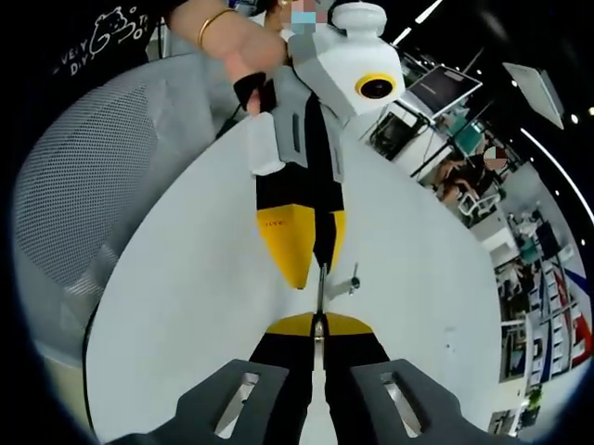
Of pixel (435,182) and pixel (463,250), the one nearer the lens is pixel (463,250).
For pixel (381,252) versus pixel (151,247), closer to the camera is pixel (151,247).
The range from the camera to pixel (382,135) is 221.6 centimeters.
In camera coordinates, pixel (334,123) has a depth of 14.4 centimeters.
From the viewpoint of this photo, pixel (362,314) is 25.3 centimeters away.
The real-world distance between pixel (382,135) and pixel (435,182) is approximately 89.0 centimeters.
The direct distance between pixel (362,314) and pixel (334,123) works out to 24.2 centimeters.
